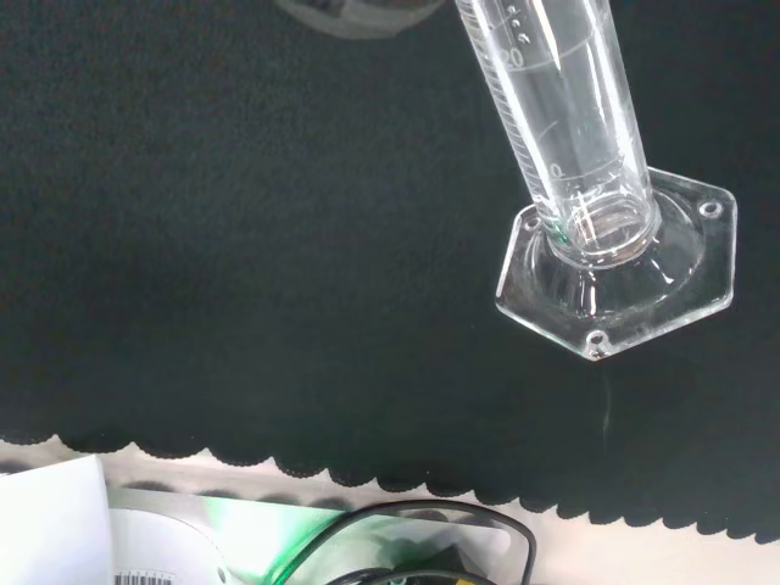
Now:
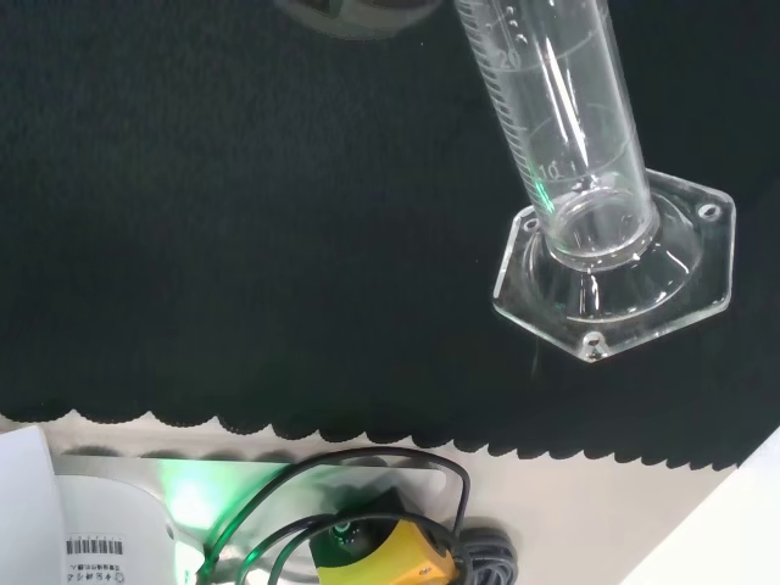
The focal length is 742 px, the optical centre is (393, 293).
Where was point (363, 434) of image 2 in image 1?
[423, 485]
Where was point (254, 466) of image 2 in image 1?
[310, 511]
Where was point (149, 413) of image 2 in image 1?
[206, 450]
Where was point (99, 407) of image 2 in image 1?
[157, 441]
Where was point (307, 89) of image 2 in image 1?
[370, 125]
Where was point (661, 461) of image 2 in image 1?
[747, 534]
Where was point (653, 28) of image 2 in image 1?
[731, 66]
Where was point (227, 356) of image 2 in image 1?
[284, 394]
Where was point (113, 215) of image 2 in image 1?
[178, 246]
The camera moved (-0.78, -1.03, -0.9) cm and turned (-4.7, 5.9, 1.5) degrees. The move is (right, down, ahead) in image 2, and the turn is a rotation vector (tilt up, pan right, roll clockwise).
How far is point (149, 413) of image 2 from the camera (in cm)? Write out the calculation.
In image 1: (206, 450)
Lens distortion: small
With the camera's turn undone = (206, 450) rotated by (4.7, -5.9, -1.5) degrees = (129, 397)
Parallax in x = 129 - 149 = -20 px
Pixels from centre = 129 - 393 = -264 px
Depth = (focal length · move right - pixels from centre · move ahead) / parallax = (742 · (-0.78) - (-264) · (-0.9)) / (-20) = (-578.76 - 237.6) / (-20) = -816.36 / (-20) = 40.8 cm
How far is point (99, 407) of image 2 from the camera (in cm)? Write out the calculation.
In image 1: (157, 441)
Lens distortion: small
With the camera's turn undone = (157, 441) rotated by (4.7, -5.9, -1.5) degrees = (77, 390)
Parallax in x = 77 - 99 = -22 px
Pixels from centre = 77 - 393 = -316 px
Depth = (focal length · move right - pixels from centre · move ahead) / parallax = (742 · (-0.78) - (-316) · (-0.9)) / (-22) = (-578.76 - 284.4) / (-22) = -863.16 / (-22) = 39.2 cm
